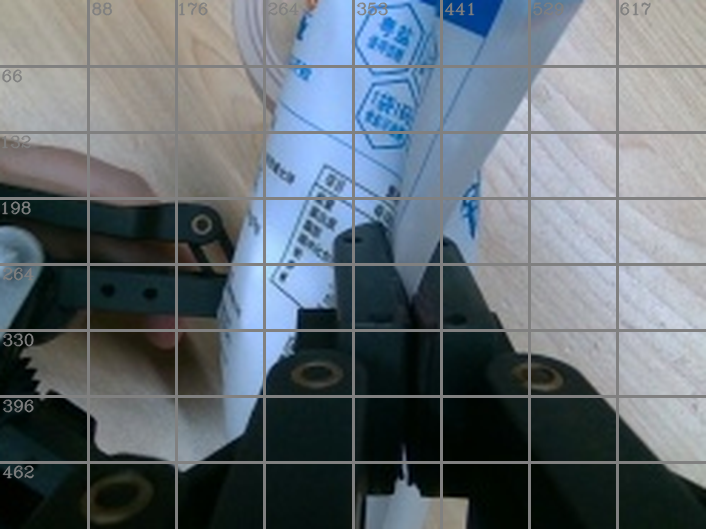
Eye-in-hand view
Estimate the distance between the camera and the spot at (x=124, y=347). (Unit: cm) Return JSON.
{"value_cm": 25.6}
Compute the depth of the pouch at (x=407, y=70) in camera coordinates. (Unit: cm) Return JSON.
{"value_cm": 11.7}
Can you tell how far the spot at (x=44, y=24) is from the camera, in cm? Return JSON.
{"value_cm": 26.3}
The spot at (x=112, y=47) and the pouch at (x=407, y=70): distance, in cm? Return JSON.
{"value_cm": 19.3}
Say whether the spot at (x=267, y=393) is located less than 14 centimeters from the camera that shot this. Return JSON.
{"value": true}
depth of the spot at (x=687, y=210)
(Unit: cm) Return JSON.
{"value_cm": 26.3}
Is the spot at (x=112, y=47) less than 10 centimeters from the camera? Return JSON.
{"value": false}
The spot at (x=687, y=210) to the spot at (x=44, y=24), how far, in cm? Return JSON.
{"value_cm": 28.6}
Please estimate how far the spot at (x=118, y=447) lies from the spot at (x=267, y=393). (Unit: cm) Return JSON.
{"value_cm": 21.2}
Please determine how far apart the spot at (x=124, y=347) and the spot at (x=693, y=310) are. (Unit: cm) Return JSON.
{"value_cm": 23.7}
